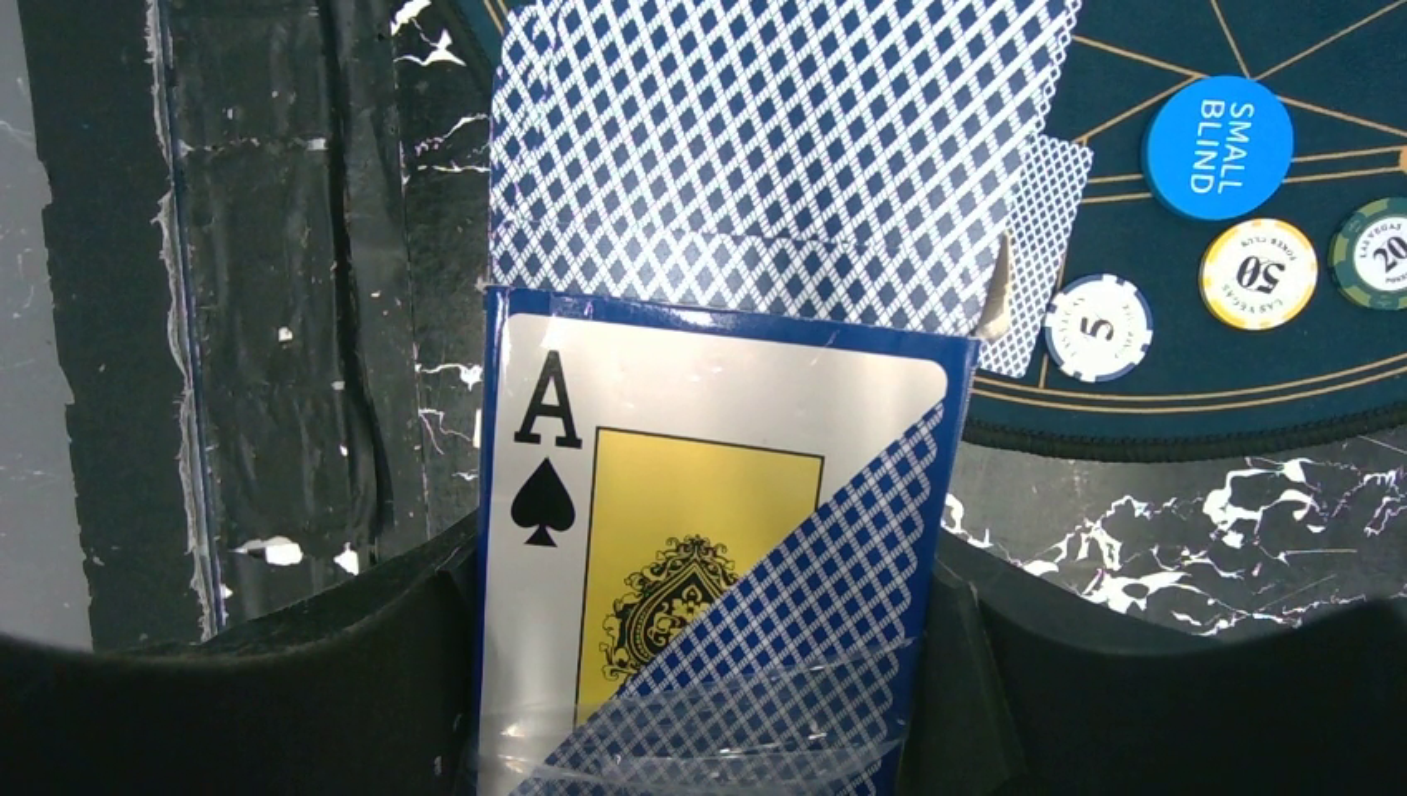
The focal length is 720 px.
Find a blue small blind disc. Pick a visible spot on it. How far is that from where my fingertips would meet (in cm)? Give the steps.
Where the fingertips would meet: pixel (695, 497), depth ≈ 14.9 cm
Blue small blind disc: pixel (1221, 145), depth ≈ 25.5 cm
Ahead = object depth - fingertip depth = 25.5 - 14.9 = 10.6 cm
Right of the fingertips ≈ 18.7 cm
Down from the fingertips ≈ -11.2 cm
Distance = √(ahead² + right² + down²) = √(10.6² + 18.7² + (-11.2)²) = 24.2 cm
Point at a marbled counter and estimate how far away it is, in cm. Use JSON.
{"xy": [299, 332], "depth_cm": 29.2}
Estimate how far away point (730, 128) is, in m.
0.09
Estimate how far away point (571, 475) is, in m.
0.10
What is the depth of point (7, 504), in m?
0.30
